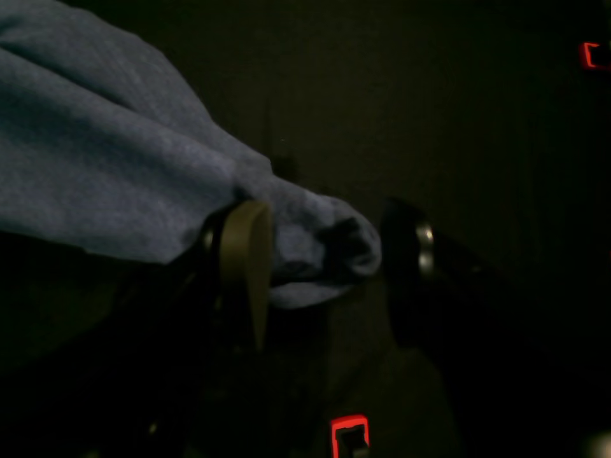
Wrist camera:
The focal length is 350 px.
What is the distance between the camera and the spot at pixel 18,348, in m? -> It's roughly 0.198 m from the lens.
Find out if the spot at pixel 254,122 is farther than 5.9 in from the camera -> Yes.
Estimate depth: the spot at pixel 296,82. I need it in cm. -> Roughly 26.2 cm from the viewpoint.
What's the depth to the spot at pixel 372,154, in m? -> Approximately 0.276 m.
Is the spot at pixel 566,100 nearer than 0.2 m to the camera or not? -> No.
